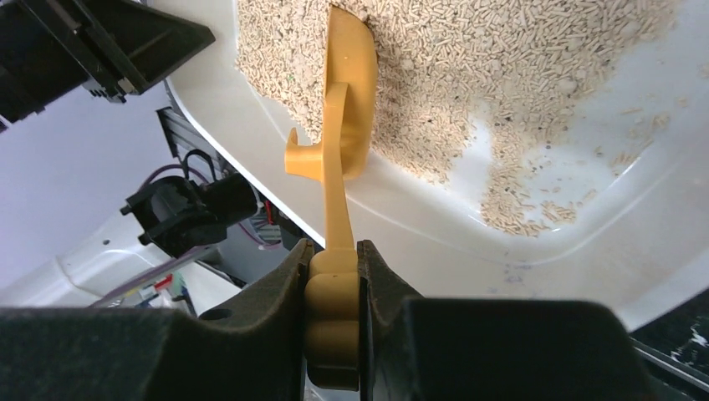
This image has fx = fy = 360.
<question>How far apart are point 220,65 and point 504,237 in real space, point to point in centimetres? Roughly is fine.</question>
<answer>28</answer>
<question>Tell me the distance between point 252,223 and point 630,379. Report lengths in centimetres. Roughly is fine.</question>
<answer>57</answer>
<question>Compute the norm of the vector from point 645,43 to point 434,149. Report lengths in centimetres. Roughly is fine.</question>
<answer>12</answer>
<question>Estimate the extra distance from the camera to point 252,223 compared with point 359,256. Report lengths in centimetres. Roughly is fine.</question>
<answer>45</answer>
